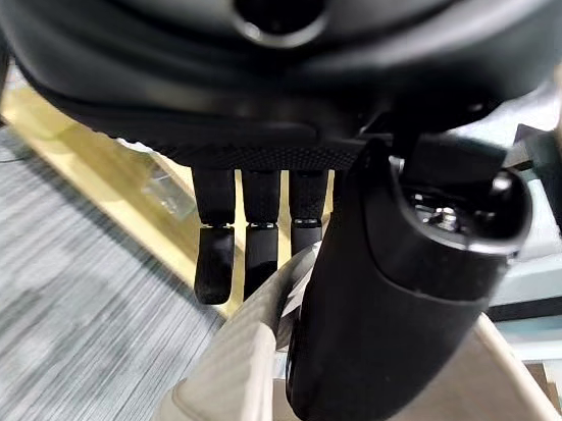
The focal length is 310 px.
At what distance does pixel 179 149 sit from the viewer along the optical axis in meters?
0.087

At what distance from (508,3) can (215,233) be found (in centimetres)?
13.2

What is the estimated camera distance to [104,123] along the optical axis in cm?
6.4

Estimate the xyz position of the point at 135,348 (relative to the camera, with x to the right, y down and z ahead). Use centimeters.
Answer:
(-28.1, 26.7, 59.9)

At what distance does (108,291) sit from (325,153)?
645mm

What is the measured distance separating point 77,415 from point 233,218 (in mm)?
565

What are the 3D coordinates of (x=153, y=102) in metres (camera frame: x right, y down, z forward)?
(-0.022, -0.019, 0.056)

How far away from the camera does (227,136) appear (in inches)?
2.50

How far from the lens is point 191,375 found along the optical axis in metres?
0.073

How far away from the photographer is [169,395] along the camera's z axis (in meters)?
0.072

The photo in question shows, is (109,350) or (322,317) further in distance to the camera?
(109,350)

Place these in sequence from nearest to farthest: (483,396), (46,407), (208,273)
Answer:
(483,396)
(208,273)
(46,407)

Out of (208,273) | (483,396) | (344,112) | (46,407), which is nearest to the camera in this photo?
(344,112)

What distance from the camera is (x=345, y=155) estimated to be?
0.265ft

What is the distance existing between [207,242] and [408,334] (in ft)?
0.360

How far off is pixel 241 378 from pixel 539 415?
0.070 m

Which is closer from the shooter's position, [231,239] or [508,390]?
[508,390]

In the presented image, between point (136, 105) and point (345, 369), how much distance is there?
6.9 centimetres

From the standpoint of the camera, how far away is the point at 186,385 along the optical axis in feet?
0.232

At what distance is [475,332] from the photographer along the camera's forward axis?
7.8 cm

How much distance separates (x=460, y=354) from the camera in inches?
3.11

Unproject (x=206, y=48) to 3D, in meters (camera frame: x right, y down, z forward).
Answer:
(-0.011, -0.024, 0.047)

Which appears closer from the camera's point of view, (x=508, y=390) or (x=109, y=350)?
(x=508, y=390)
